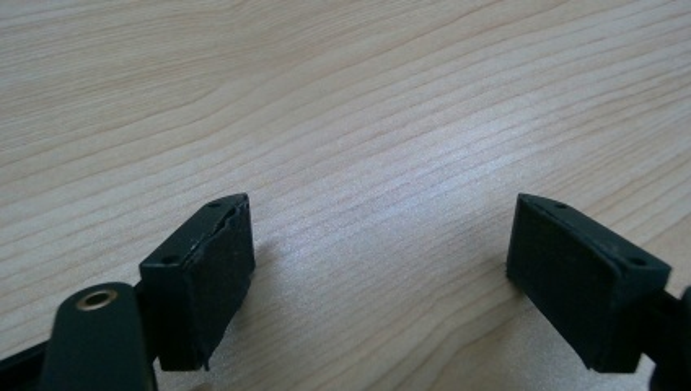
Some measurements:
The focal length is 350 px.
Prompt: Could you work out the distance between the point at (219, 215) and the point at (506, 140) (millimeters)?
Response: ~99 millimeters

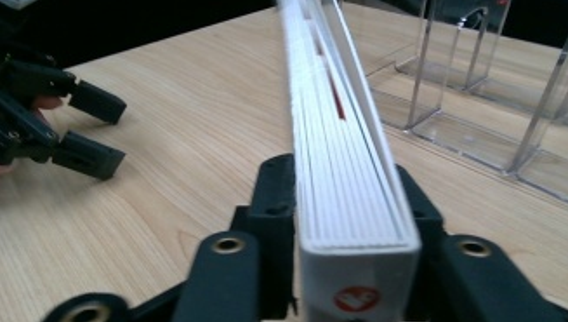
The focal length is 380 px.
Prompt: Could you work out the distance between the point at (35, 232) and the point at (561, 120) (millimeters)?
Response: ~397 millimeters

